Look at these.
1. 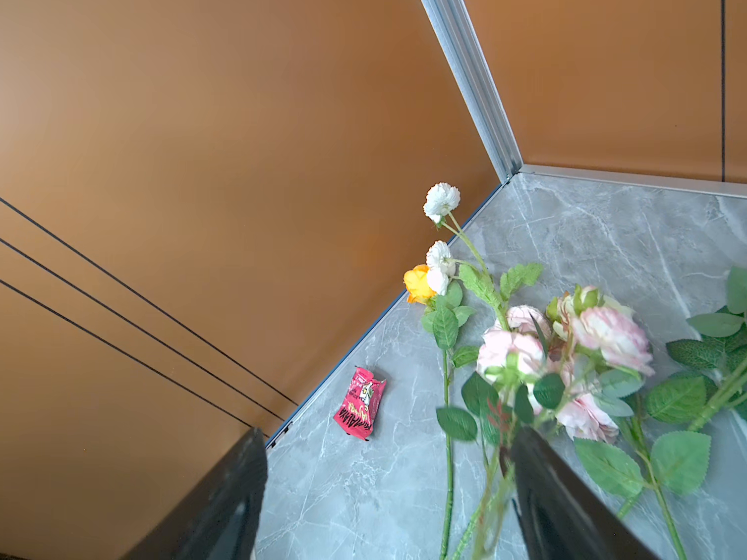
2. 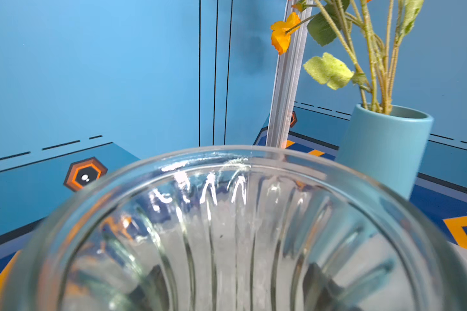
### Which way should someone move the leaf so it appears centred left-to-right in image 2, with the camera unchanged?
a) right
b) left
b)

